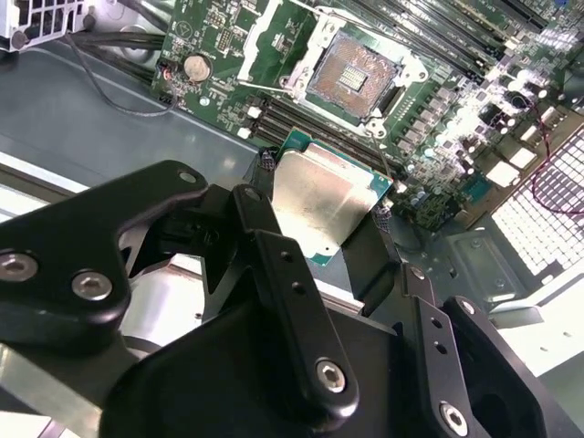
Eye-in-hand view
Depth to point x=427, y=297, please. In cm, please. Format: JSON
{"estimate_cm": 11.3}
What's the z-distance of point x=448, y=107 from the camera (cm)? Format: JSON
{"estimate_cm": 30.0}
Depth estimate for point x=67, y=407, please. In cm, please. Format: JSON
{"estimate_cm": 5.7}
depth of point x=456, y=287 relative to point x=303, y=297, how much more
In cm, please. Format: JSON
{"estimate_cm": 20.2}
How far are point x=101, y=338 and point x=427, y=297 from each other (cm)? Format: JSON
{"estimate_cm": 9.1}
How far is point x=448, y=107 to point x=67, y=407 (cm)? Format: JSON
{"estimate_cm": 31.9}
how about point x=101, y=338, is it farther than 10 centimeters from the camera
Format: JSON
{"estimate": false}
